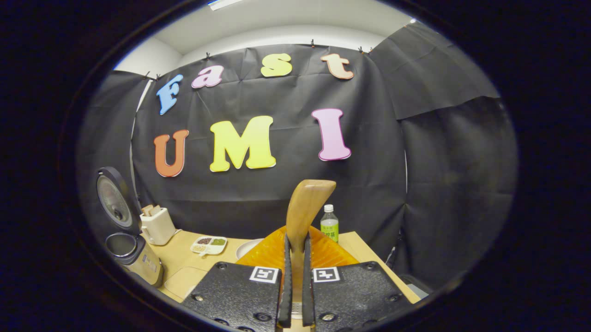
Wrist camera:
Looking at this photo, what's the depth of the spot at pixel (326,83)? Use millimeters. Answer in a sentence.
The camera sees the spot at pixel (326,83) at a depth of 693 millimeters.

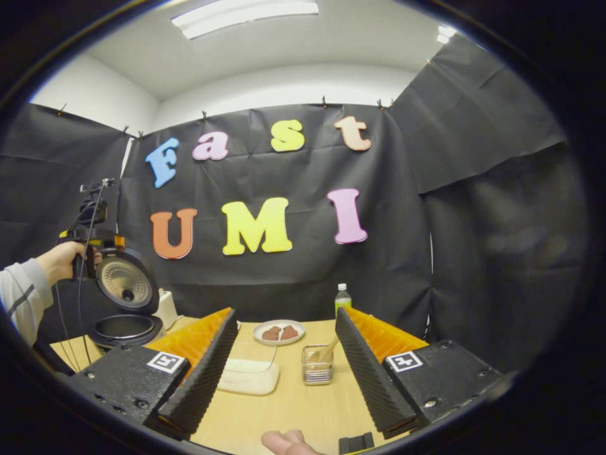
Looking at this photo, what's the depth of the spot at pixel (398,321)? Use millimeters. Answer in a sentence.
The camera sees the spot at pixel (398,321) at a depth of 888 millimeters.

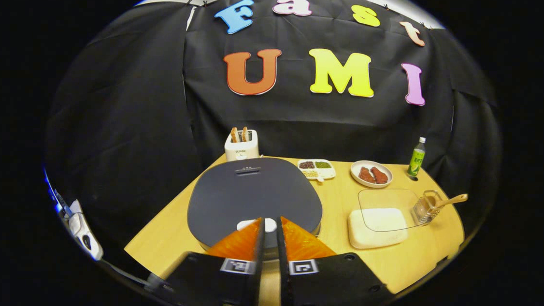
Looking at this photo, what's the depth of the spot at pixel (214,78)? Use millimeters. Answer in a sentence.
The camera sees the spot at pixel (214,78) at a depth of 709 millimeters.

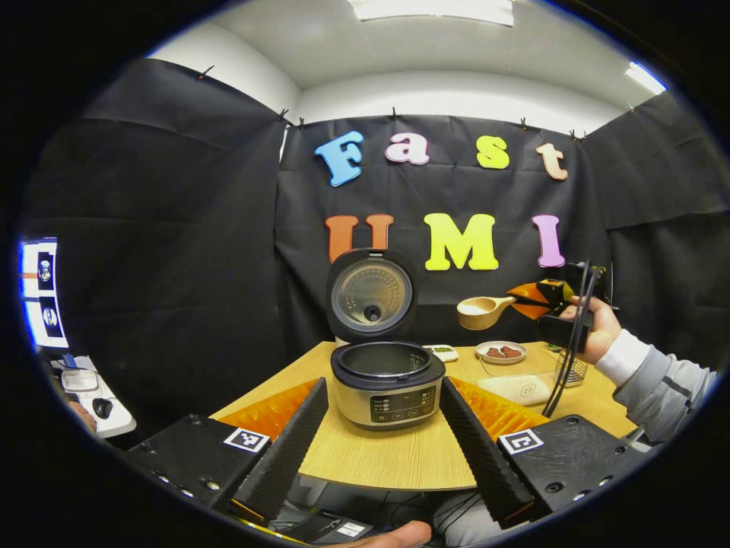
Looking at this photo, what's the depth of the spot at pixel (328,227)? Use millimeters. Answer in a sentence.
The camera sees the spot at pixel (328,227) at a depth of 1111 millimeters.

